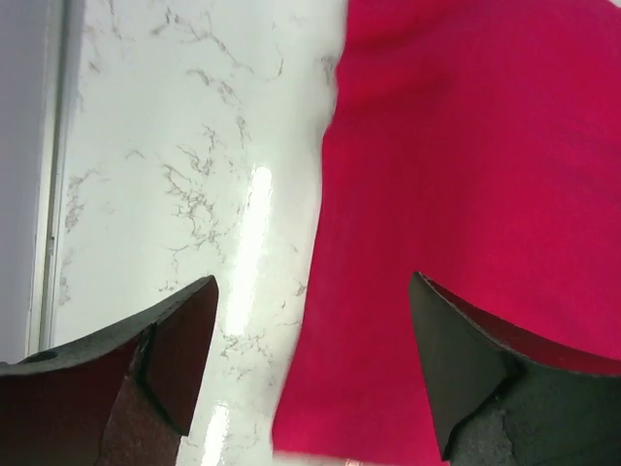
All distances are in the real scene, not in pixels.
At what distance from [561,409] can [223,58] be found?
317 millimetres

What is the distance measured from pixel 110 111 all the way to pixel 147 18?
78 millimetres

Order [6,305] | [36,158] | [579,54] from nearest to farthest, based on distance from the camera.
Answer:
1. [579,54]
2. [36,158]
3. [6,305]

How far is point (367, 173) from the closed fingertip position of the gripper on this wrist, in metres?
0.188

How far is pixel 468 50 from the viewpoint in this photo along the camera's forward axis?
0.291 m

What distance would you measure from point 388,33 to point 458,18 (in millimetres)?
54

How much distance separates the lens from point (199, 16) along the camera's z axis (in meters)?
0.294

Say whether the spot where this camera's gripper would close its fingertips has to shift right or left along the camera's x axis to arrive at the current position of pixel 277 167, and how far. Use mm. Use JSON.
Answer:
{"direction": "left", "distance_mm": 31}

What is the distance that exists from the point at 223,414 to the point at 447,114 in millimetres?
348

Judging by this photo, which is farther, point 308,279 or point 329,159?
point 308,279

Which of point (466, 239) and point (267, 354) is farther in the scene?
point (267, 354)

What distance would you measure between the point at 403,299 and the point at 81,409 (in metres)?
0.285

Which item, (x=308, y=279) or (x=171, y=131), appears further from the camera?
(x=308, y=279)

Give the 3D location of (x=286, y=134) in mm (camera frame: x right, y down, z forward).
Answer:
(-24, -83, 316)

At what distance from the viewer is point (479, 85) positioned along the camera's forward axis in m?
0.296

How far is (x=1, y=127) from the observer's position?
0.309 meters

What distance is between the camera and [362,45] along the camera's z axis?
0.981ft

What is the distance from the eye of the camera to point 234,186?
32.6 cm

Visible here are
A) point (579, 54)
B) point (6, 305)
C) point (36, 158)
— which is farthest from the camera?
point (6, 305)

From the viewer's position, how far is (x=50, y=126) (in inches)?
12.40

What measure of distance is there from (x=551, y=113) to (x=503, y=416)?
1.014ft

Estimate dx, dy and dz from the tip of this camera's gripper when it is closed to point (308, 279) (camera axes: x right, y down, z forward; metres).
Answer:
(-0.005, 0.022, 0.197)

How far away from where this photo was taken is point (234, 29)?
0.974ft

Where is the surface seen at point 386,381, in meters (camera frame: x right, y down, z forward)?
(0.061, 0.126, 0.325)

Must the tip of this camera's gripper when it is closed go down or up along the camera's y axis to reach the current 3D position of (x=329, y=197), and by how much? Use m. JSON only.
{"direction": "up", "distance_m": 0.051}

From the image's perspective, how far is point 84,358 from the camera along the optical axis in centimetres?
6.9

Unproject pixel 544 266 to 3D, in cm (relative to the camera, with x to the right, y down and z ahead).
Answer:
(19.6, 2.7, 32.1)
